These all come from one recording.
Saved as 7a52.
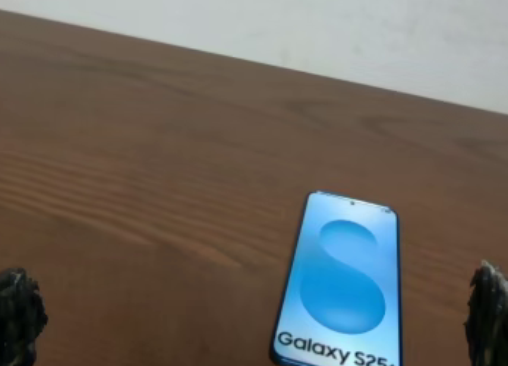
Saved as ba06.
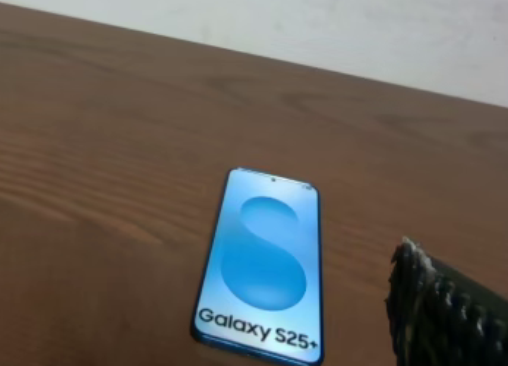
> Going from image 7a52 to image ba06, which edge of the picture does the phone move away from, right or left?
right
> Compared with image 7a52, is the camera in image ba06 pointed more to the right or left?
right
